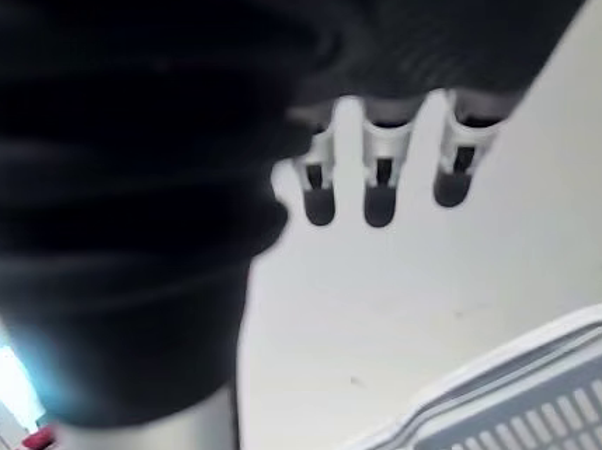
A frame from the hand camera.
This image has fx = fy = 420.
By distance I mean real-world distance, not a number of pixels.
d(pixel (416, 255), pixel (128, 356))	56.7 cm
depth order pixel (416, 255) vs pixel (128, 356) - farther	pixel (416, 255)
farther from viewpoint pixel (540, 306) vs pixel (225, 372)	pixel (540, 306)
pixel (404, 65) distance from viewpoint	7.8 cm
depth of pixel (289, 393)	63.2 cm
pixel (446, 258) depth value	58.9 cm
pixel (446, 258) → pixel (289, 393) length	31.2 cm
